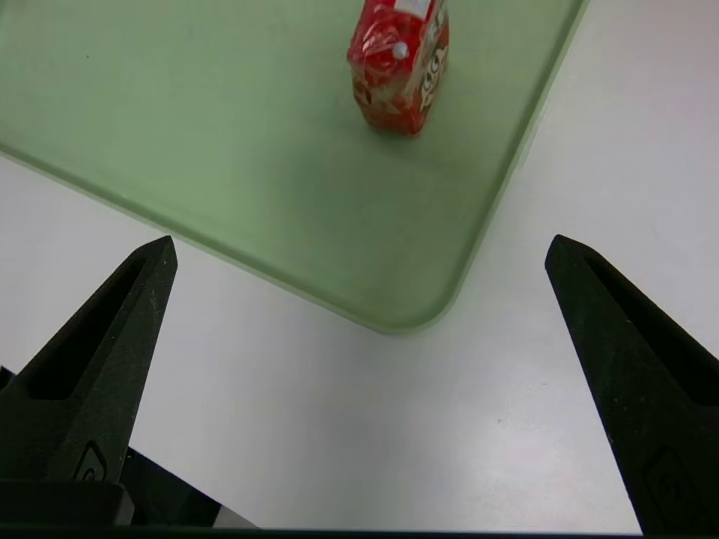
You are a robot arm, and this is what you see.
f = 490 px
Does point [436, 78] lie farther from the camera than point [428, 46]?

yes

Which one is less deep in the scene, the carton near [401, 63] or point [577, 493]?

The carton near [401, 63] is nearer the lens.

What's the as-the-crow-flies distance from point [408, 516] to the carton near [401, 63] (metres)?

I get 0.234 metres.

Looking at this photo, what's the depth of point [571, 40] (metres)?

0.264 metres.

